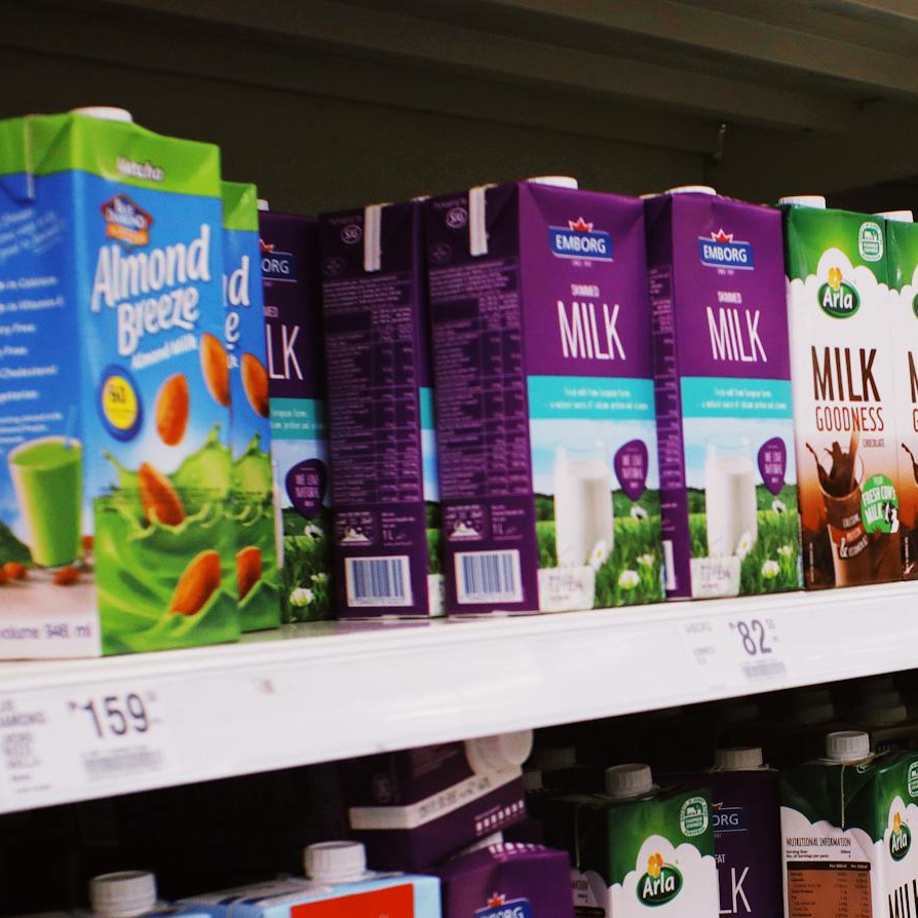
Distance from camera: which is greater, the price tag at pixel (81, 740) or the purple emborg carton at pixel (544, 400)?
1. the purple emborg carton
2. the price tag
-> 1
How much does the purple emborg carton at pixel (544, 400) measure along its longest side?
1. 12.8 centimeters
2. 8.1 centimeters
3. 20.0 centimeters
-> 3
